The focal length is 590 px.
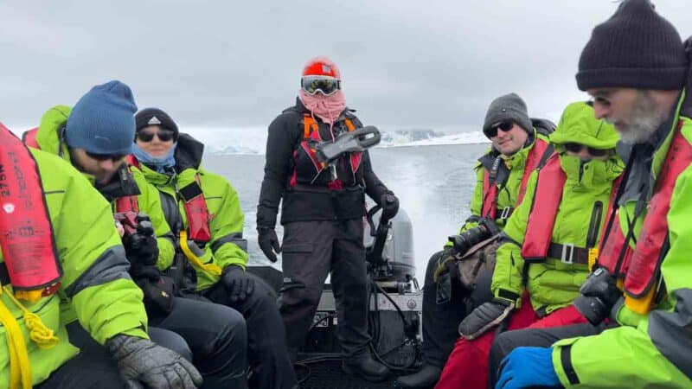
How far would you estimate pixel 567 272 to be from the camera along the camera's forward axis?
2377mm

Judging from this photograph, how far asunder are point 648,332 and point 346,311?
2.16 metres

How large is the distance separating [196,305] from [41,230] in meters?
0.98

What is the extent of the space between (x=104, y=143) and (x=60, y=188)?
37 cm

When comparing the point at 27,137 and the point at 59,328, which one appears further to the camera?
the point at 27,137

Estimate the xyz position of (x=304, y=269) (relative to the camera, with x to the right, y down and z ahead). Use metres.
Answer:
(-0.23, 0.41, 3.21)

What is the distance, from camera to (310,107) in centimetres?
336

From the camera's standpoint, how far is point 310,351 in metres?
3.76

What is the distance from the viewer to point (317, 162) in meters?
3.23

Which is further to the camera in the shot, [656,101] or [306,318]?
[306,318]

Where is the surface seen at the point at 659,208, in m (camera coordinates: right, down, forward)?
(0.78, 0.04, 1.47)

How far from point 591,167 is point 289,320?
5.67 feet

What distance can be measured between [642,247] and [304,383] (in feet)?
7.01

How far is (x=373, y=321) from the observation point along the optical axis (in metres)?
3.63

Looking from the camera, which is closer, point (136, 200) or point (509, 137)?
point (136, 200)

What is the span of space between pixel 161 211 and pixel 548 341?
68.5 inches

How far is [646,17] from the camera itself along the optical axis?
5.26ft

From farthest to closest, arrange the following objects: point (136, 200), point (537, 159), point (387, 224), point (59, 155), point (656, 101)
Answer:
1. point (387, 224)
2. point (537, 159)
3. point (136, 200)
4. point (59, 155)
5. point (656, 101)

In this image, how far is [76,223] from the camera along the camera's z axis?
5.66ft

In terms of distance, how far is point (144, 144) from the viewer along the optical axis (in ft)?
9.41

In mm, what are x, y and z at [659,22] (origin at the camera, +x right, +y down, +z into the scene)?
(850, -468, 1604)

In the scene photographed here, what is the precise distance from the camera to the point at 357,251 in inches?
133

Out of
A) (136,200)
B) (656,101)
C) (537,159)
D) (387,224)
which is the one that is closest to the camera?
(656,101)
